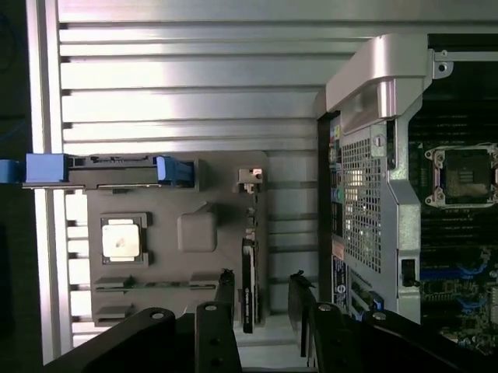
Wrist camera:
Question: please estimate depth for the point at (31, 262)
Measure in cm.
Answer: 123.9 centimeters

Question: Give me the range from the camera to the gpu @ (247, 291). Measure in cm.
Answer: 30.3 centimeters

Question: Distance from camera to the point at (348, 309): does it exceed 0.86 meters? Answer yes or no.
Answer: no

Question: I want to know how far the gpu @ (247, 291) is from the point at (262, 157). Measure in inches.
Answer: 6.3 inches

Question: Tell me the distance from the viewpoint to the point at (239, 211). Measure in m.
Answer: 0.376 meters

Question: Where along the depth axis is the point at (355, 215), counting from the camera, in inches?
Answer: 11.6 inches

